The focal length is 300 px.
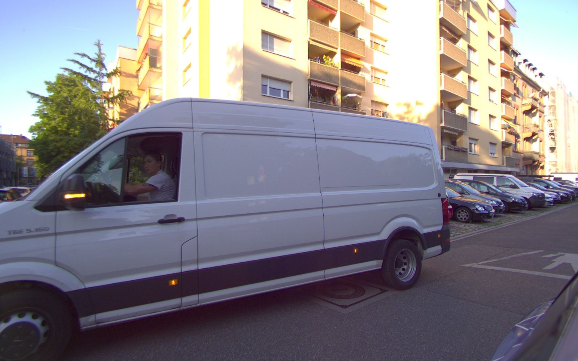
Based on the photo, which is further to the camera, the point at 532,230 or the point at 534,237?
the point at 532,230

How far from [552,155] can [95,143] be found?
197ft

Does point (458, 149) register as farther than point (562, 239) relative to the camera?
Yes

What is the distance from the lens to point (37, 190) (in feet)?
8.33

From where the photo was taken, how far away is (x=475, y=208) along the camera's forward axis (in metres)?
11.7

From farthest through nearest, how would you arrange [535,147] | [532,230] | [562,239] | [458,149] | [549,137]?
[549,137]
[535,147]
[458,149]
[532,230]
[562,239]

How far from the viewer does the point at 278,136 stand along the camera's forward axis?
3.75 meters

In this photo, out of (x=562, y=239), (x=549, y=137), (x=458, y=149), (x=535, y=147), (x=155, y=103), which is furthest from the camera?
(x=549, y=137)

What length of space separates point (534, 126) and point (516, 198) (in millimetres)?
34216

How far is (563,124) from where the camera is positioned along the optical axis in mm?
44171

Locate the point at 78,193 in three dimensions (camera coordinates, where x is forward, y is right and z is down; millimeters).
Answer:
(2658, -1838, 139)

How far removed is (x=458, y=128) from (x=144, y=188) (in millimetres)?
27490

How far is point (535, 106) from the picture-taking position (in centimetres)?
3884

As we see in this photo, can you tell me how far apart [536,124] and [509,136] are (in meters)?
8.74

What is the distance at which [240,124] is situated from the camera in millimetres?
3517

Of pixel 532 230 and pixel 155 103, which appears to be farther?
pixel 532 230

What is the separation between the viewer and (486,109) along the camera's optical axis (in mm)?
29049

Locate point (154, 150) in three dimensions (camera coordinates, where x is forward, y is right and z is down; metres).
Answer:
(3.27, -1.43, -0.28)

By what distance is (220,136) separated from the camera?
341 centimetres

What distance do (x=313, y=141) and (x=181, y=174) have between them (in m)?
1.74

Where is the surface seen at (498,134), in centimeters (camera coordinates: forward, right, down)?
(3106, 2213, -422)

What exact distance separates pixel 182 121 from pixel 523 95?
154 feet

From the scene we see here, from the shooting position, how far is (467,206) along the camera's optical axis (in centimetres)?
1194
